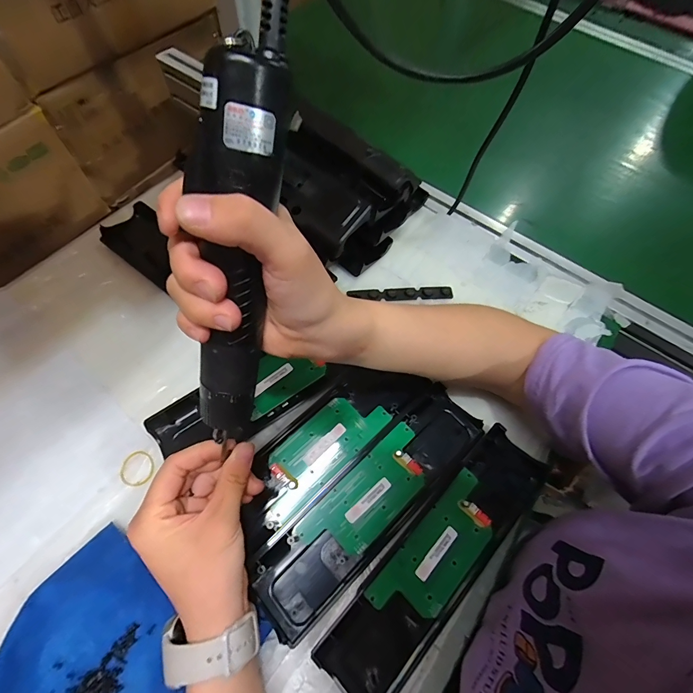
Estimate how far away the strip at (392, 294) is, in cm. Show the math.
Edge pixels: (347, 296), (452, 291)
Real size ≈ 12.5 cm
Size in the image = √((452 − 347)² + (296 − 291)²) = 105 px
Focal length ≈ 360 px
Depth = focal length × real size / size in the image = 360 × 12.5 / 105 = 42.9 cm
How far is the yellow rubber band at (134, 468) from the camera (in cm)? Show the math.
Edge pixels: (137, 450), (137, 487)
Real size ≈ 3.3 cm
Size in the image = 487 − 450 = 37 px
Depth = focal length × real size / size in the image = 360 × 3.3 / 37 = 32.1 cm
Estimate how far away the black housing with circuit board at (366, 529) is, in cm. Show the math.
Edge pixels: (447, 396), (257, 603)
Real size ≈ 25.5 cm
Size in the image = √((447 − 257)² + (603 − 396)²) = 281 px
Depth = focal length × real size / size in the image = 360 × 25.5 / 281 = 32.7 cm
